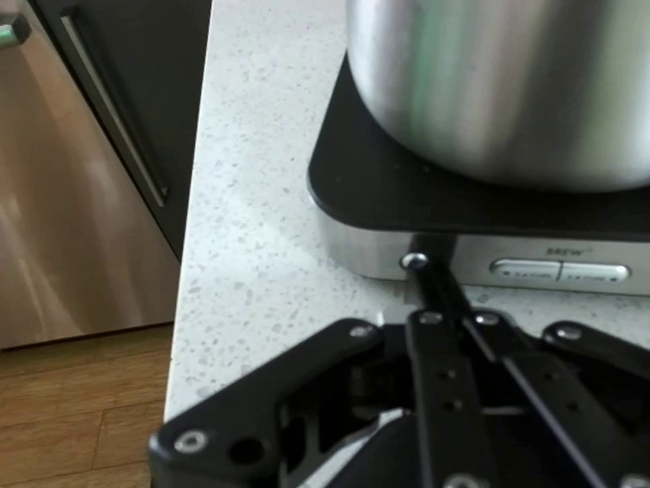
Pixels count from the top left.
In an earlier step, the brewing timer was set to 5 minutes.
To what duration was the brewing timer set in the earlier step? The brewing timer was set to 5 minutes.
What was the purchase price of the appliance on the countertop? The photo cannot show that.
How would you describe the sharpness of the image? Somewhat soft and slightly blurry.
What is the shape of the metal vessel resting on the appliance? Rounded, apparently cylindrical.
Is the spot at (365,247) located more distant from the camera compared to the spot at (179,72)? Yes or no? no
